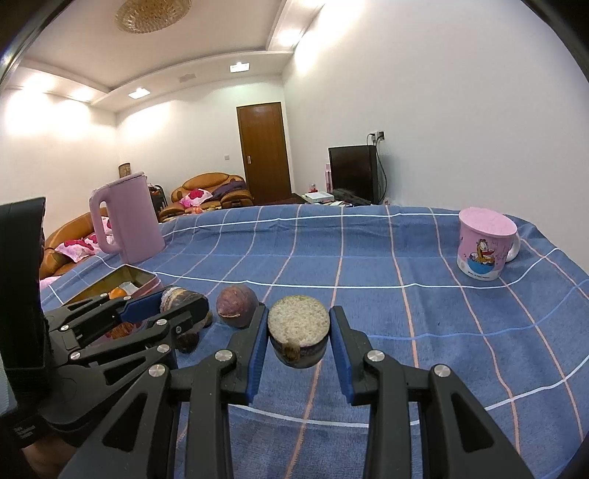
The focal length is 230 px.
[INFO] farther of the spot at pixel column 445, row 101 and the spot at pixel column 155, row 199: spot at pixel column 155, row 199
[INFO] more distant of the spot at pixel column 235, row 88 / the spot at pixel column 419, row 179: spot at pixel column 235, row 88
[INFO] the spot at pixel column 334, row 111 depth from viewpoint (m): 2.03
